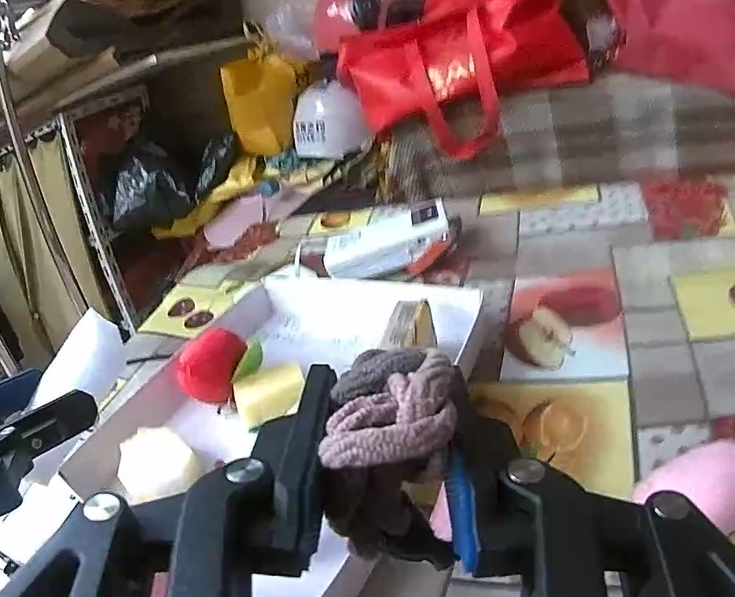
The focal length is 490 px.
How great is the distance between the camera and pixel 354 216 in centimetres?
70.4

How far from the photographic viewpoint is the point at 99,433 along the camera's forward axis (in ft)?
1.14

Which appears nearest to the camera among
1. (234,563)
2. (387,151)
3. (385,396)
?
(234,563)

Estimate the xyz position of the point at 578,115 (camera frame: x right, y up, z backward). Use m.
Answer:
(0.325, 0.277, -0.656)

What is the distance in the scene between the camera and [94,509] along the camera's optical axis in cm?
6.8

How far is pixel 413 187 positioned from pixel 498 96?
0.741ft

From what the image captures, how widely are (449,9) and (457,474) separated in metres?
0.79

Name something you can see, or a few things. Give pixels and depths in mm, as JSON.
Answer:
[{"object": "red plush", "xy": [210, 364], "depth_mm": 375}, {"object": "yellow sponge", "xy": [267, 391], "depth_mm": 365}, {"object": "pink pompom", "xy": [700, 481], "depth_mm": 188}, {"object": "pale sponge", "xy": [156, 466], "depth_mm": 322}]

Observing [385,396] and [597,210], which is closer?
[385,396]

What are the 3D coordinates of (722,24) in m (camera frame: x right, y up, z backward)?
(0.502, 0.374, -0.463)

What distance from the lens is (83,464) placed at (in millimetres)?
330

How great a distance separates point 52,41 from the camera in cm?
62.9

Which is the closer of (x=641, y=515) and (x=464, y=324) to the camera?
(x=641, y=515)

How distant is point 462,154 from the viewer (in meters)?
0.74

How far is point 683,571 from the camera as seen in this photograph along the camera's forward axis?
0.171 ft

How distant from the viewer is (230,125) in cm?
102.5

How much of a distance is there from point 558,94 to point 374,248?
1.322ft

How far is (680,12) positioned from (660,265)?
41.1 centimetres
